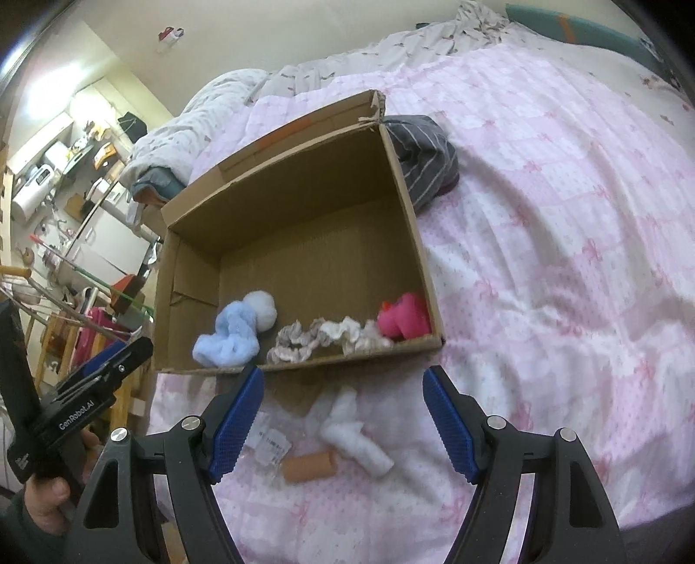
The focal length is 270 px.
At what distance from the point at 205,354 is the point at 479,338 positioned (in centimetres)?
24.3

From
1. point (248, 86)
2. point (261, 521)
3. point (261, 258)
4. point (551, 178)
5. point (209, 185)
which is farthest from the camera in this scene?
point (248, 86)

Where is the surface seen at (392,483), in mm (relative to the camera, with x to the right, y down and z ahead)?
(36, 140, 169)

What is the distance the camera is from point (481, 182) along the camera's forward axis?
0.27 m

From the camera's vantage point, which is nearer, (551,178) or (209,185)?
(551,178)

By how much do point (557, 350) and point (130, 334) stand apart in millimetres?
2000

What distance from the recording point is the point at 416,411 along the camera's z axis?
186 millimetres

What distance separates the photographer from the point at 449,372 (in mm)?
197

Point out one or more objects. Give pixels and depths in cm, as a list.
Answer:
- fluffy blue toy (235, 333): 24.6 cm
- grey striped cloth (425, 152): 25.1 cm
- paper tag (269, 447): 22.1 cm
- pink toy (404, 321): 20.5 cm
- pink blanket (564, 242): 18.2 cm
- small tan roll (307, 466): 19.7 cm

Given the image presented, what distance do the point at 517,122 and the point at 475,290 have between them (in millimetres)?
305

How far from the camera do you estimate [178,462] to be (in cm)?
5.4

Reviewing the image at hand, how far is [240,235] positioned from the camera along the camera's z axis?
32.3cm

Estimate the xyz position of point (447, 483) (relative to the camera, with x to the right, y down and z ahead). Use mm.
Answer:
(74, 132, 151)

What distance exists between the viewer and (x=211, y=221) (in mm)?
283

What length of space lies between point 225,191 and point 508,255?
292 mm

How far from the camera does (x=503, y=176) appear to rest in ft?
0.79

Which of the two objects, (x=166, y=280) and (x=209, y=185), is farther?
(x=209, y=185)

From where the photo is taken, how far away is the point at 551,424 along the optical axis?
132 millimetres
